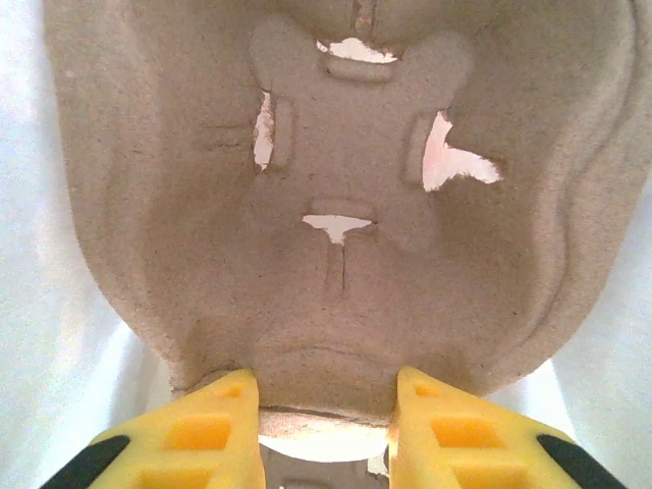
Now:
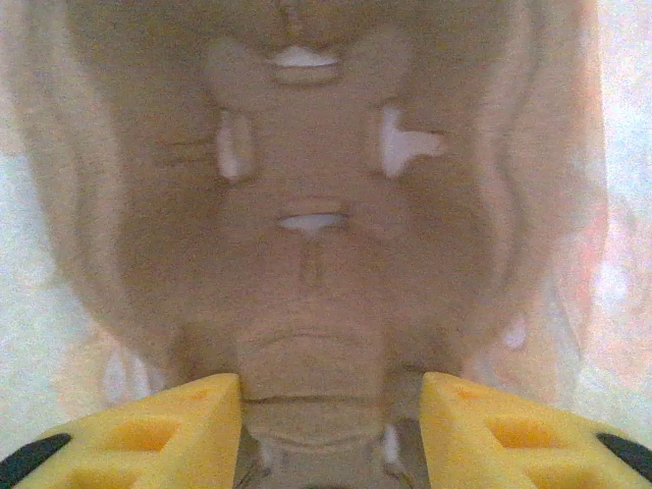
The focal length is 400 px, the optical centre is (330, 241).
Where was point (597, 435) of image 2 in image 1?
on the gripper
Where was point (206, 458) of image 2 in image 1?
on the gripper
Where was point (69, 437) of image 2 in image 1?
on the gripper
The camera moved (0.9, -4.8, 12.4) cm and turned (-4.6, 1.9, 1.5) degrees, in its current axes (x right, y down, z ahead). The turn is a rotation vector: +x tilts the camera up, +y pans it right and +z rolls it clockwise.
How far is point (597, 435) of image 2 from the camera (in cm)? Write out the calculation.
Same point in image 1: it moves with the camera, so can't triangulate
Depth ≈ 6.3 cm
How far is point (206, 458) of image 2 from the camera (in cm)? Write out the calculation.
Same point in image 1: it moves with the camera, so can't triangulate
Depth ≈ 6.9 cm
